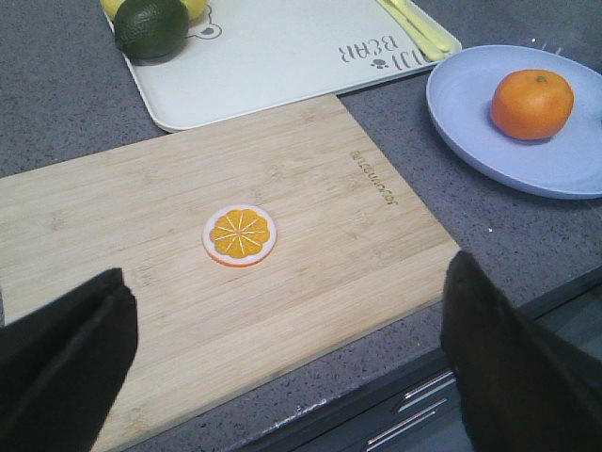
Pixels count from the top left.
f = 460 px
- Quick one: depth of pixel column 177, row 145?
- It's 0.421 metres away.
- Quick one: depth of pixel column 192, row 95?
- It's 0.483 metres away.
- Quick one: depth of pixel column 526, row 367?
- It's 0.076 metres away.
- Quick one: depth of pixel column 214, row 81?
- It's 0.500 metres away.
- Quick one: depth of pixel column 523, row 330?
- It's 0.078 metres away.
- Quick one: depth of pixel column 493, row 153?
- It's 0.452 metres away.
